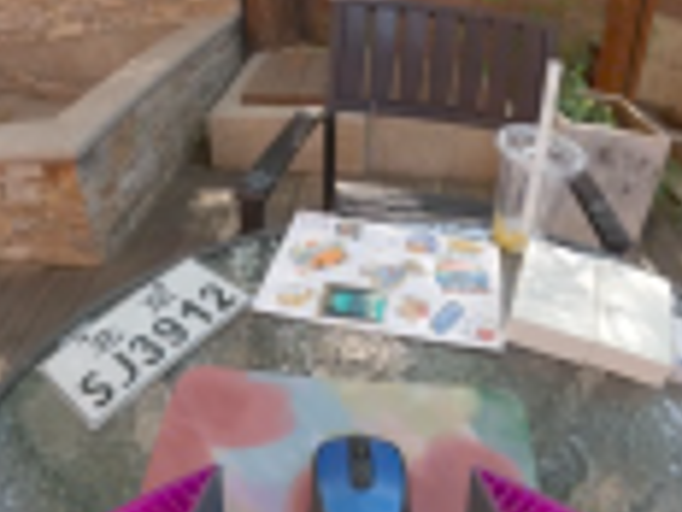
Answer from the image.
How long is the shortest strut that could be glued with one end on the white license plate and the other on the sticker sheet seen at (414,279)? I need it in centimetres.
1.1 cm
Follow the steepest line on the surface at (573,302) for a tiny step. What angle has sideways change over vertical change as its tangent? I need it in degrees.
89°
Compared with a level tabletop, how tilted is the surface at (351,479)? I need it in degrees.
14°
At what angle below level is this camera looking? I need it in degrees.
38°
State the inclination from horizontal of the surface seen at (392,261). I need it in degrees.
2°
